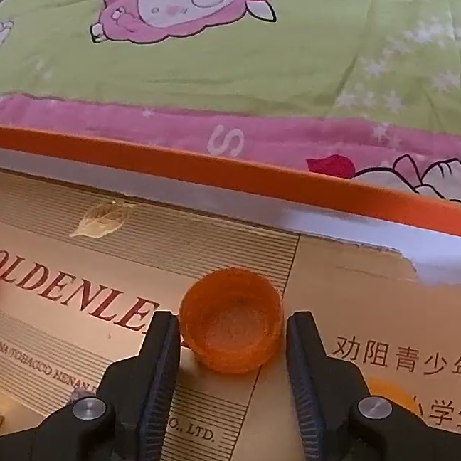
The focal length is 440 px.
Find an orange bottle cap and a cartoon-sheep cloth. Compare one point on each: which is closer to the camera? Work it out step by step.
Orange bottle cap: pixel (232, 319), depth ≈ 12.9 cm
Cartoon-sheep cloth: pixel (316, 45), depth ≈ 20.2 cm
Compare the depths: 12.9 < 20.2
Closer to the camera: orange bottle cap
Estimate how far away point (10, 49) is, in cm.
24.8
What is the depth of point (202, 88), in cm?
19.6
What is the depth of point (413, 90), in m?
0.178
